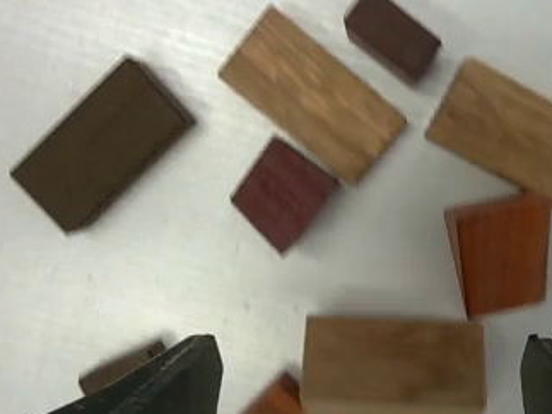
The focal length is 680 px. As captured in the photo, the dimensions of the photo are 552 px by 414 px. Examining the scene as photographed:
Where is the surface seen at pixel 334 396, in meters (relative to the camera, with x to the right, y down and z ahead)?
(0.018, 0.060, 0.209)

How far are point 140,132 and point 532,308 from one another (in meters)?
0.151

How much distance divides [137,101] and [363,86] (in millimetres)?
76

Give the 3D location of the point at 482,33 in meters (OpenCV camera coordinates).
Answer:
(0.072, -0.060, 0.231)

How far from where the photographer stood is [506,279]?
21.8 centimetres

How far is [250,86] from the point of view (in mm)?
221

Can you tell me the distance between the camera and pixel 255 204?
23.3 centimetres

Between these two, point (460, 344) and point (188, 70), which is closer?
point (460, 344)

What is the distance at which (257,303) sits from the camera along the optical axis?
0.249 meters

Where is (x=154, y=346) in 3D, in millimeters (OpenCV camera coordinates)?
(-44, 51, 250)

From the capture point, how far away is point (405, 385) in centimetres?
20.6

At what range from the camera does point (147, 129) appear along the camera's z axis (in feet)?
0.780

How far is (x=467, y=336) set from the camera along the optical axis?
0.211 metres

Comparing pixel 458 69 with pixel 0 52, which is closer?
pixel 458 69

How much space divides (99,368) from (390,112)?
5.45 inches

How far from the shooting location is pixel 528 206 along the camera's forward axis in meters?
0.212

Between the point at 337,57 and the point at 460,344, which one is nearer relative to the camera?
the point at 460,344

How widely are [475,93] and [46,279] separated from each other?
0.168 m

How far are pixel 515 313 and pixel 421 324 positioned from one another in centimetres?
4.3

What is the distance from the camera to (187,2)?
0.806 ft

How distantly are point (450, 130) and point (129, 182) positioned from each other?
11.2cm
